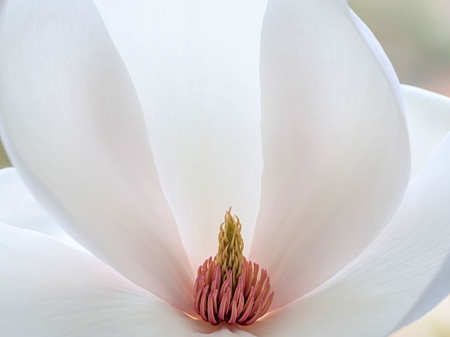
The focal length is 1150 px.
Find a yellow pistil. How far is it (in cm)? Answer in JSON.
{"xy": [230, 248], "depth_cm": 29.4}
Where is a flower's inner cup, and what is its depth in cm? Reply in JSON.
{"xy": [231, 282], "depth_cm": 29.2}
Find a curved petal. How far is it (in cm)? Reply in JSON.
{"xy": [415, 240], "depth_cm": 27.8}
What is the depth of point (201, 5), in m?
0.303
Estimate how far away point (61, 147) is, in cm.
27.7
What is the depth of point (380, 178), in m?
0.286
